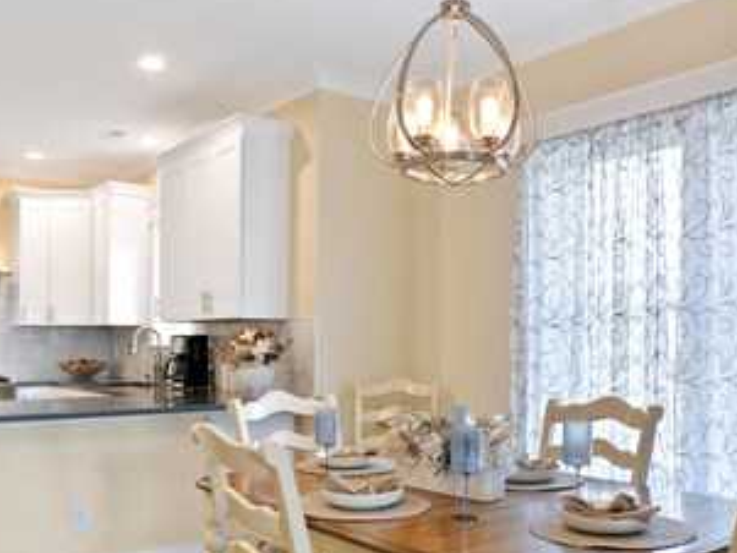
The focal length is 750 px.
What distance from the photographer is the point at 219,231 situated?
4510 millimetres

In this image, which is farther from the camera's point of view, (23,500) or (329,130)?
(329,130)

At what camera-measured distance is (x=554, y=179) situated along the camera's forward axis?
3600 mm

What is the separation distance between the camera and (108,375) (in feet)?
22.8

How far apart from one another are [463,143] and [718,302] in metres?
1.30

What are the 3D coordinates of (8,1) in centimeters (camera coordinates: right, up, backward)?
(-157, 120, -361)

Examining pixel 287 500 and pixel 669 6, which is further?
pixel 669 6

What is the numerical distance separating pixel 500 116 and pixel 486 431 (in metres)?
0.92

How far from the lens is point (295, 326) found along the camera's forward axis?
14.4ft

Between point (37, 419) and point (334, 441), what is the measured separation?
180 cm

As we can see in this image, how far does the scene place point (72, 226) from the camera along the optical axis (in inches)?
256

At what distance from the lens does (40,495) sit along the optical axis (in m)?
3.61

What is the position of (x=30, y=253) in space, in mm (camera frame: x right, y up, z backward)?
(-2728, 159, -6441)

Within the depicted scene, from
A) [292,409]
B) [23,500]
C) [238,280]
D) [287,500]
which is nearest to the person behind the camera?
[287,500]

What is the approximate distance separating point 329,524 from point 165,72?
3.32 meters

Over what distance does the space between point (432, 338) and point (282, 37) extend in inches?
70.2

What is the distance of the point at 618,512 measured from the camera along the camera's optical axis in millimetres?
1719

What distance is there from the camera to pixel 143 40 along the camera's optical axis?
4.02m

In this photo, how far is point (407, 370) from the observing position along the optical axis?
4464 mm

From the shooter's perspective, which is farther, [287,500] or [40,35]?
[40,35]

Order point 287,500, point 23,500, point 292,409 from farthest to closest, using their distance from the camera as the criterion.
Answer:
point 23,500
point 292,409
point 287,500

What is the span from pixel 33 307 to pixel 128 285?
960 mm

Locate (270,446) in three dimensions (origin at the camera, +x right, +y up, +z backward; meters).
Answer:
(-0.21, -0.37, -1.60)
